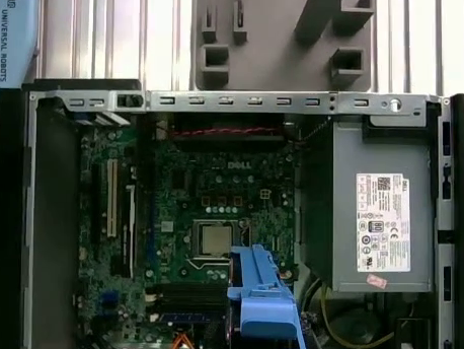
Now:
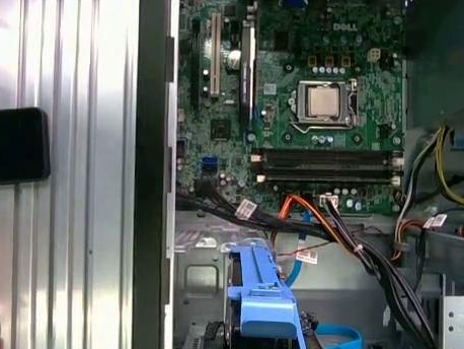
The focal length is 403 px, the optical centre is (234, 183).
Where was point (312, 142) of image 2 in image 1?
[207, 277]
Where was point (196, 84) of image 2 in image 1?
[96, 223]
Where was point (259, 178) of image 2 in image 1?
[152, 317]
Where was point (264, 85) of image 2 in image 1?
[162, 223]
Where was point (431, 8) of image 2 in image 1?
[310, 160]
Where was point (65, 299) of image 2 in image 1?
out of view
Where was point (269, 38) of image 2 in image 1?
[167, 177]
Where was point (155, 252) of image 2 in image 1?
out of view
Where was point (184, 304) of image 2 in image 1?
out of view
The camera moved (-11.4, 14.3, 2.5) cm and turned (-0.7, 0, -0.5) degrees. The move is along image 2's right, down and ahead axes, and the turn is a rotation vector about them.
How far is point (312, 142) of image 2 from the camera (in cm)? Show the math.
Same point in image 1: (207, 277)
Lens distortion: small
Without the rotation = (207, 277) rotated by (0.7, 0, 0.5) degrees = (206, 272)
Shift in y = 272 - 142 = 130 px
Pixels from centre = 272 - 183 = 89 px
Depth = (focal length × move down - pixels from centre × move ahead) / shift = (403 × 14.3 - 89 × 2.5) / 130 = (5762.9 - 222.5) / 130 = 5540.4 / 130 = 42.6 cm
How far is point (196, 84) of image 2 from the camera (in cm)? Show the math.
Same point in image 1: (96, 223)
Lens distortion: small
Without the rotation = (96, 223) rotated by (0.7, 0, 0.5) degrees = (96, 217)
Shift in y = 217 - 84 = 133 px
Pixels from centre = 217 - 183 = 34 px
Depth = (focal length × move down - pixels from centre × move ahead) / shift = (403 × 14.3 - 34 × 2.5) / 133 = (5762.9 - 85) / 133 = 5677.9 / 133 = 42.7 cm
